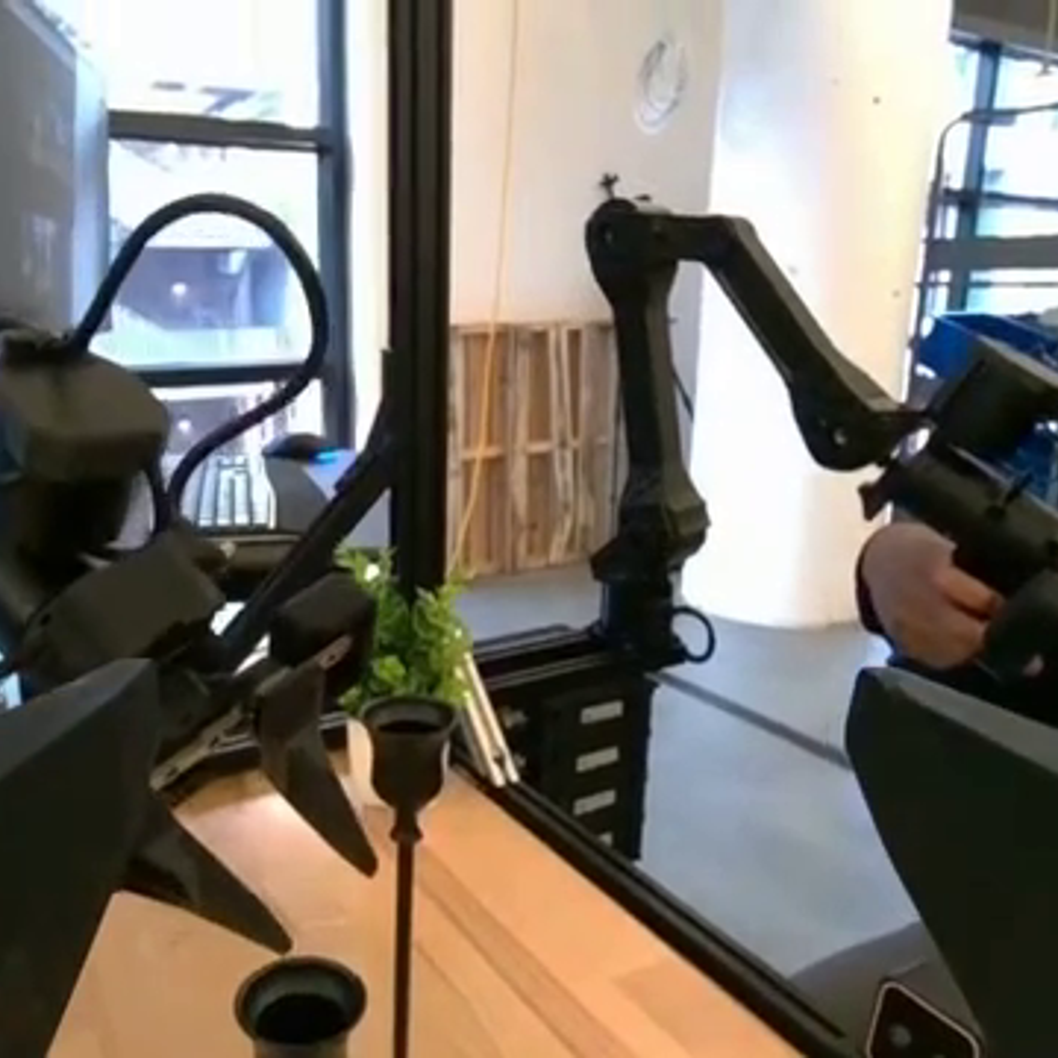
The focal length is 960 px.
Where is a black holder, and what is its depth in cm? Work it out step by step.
Pixel: (301, 1000)
Endpoints: (236, 1008), (365, 1008)
Span in pixels = 365 − 236 = 129 px
True span ≈ 3.2 cm
Distance from the camera = focal length × true span ÷ span in pixels = 960 × 3.2 ÷ 129 = 23.8 cm
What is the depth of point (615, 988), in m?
0.476
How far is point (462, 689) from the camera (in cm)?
62.4
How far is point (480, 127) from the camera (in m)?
3.264
